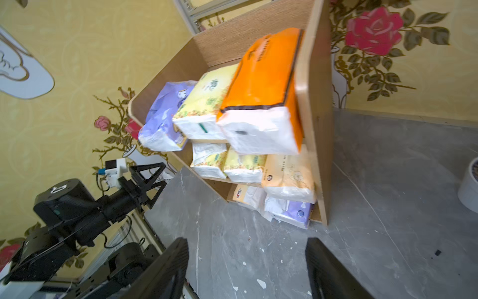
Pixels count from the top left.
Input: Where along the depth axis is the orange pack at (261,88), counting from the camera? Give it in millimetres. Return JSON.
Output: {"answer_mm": 169}
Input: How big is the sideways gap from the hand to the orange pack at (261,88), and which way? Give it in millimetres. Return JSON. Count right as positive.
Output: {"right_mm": 16}
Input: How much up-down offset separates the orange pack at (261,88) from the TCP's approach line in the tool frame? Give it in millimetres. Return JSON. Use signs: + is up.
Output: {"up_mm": 64}
